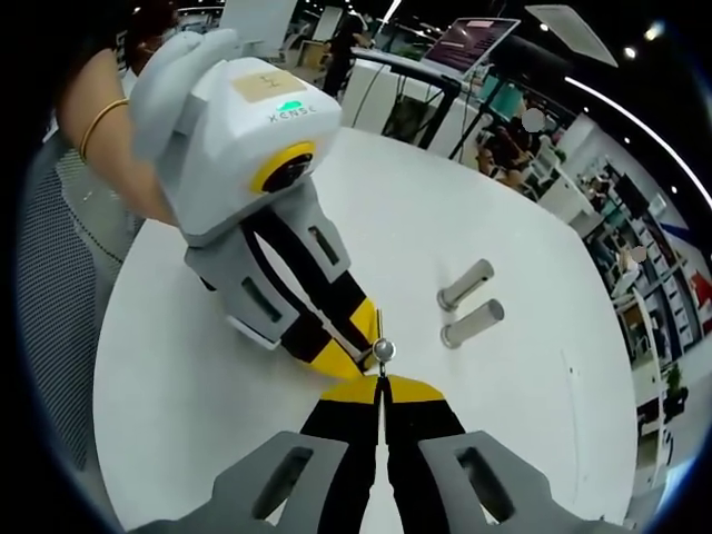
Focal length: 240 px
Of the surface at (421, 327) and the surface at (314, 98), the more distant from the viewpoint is the surface at (421, 327).
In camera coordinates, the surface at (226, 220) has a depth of 86 mm.
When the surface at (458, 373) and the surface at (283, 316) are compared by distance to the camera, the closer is the surface at (283, 316).
